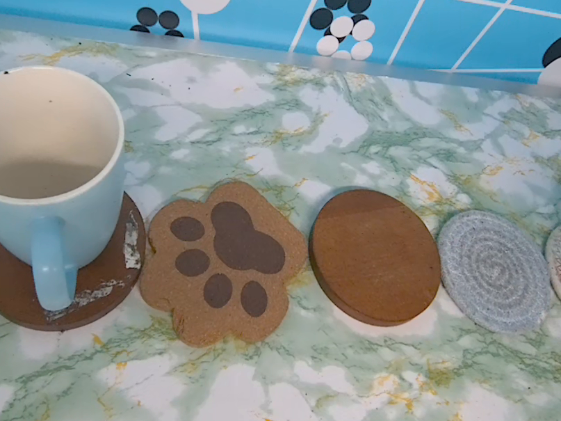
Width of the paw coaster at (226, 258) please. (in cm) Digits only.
12.1
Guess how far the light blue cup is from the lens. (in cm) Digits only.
28.1
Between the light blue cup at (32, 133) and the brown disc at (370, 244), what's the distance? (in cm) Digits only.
26.0
